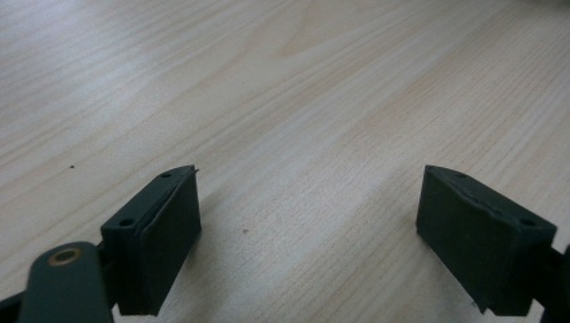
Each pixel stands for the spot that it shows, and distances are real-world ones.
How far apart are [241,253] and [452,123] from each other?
0.341ft

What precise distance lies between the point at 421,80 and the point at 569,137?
6.5 centimetres

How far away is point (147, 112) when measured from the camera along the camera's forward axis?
5.10 inches

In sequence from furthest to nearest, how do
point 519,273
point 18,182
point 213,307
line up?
point 18,182
point 213,307
point 519,273

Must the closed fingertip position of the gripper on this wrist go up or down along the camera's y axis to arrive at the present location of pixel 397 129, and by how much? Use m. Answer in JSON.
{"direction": "up", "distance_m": 0.021}

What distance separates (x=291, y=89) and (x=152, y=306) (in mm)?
102

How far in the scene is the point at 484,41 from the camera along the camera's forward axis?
154 mm

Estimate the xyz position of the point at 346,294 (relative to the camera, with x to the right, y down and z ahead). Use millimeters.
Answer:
(20, 43, 94)

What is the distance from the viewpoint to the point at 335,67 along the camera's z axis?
14.3 centimetres

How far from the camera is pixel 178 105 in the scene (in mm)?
131

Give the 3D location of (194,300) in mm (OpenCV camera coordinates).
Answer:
(-29, 44, 93)

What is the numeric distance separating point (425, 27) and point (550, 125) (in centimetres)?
7.7

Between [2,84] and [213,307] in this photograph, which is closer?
[213,307]

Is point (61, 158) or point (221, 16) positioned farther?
point (221, 16)

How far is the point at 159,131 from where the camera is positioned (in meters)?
0.12

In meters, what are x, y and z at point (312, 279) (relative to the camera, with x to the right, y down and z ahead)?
(0.009, 0.039, 0.096)

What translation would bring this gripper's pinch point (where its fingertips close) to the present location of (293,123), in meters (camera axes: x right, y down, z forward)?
(-0.006, -0.024, 0.013)

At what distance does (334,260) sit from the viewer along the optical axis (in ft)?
0.32

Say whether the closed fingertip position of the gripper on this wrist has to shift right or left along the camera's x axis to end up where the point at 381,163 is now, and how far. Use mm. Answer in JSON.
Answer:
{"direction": "right", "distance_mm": 29}

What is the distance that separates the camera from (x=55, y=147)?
0.12 metres

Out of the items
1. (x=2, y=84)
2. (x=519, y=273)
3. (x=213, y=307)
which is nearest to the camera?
(x=519, y=273)

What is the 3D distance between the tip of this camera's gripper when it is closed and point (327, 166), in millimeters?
10

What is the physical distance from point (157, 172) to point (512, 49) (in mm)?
184

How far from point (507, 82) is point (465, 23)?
45 millimetres

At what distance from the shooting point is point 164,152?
0.391ft

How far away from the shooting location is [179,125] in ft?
0.41
